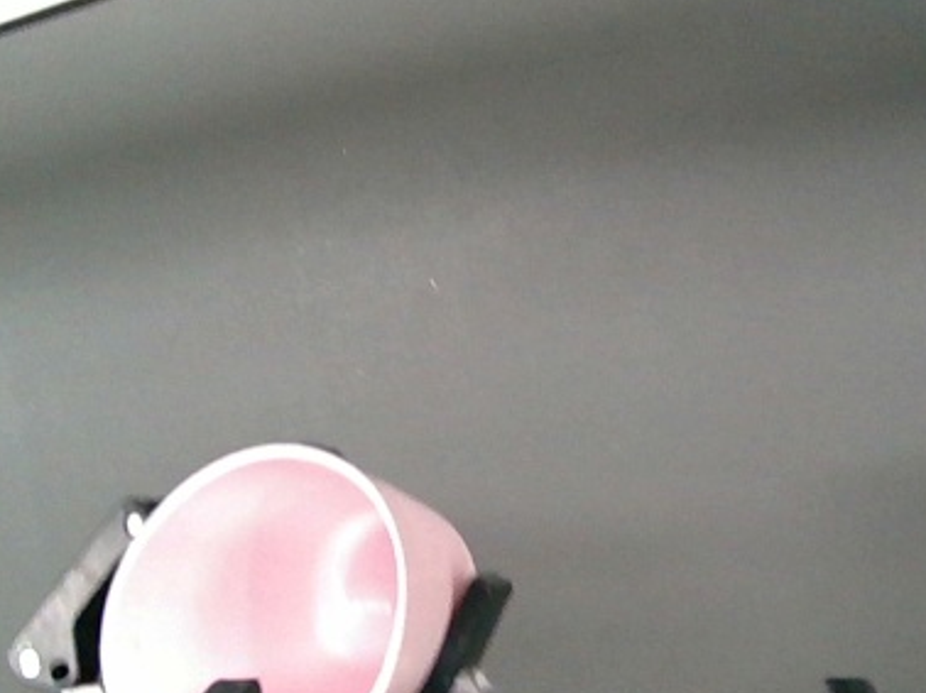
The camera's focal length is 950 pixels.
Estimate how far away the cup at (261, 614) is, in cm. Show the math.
True size ~ 8.9 cm
Opposite edges: (125, 556), (424, 684)
Size in pixels = sqrt((424 - 125)**2 + (684 - 556)**2) = 325 px
Depth = focal length * true size / size in pixels = 950 * 8.9 / 325 = 26.0 cm
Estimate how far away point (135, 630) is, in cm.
25.2
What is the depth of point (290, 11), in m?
0.634
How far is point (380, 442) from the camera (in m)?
0.648
